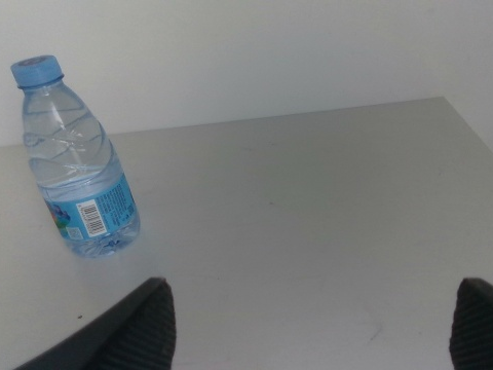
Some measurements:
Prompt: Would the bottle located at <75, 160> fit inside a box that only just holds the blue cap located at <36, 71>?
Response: No.

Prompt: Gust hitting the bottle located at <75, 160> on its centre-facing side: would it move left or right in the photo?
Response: Left.

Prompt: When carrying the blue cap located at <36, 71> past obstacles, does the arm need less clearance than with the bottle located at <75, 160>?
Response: Yes.

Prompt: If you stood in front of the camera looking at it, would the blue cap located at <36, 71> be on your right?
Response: Yes.

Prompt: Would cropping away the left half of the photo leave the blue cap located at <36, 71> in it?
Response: No.

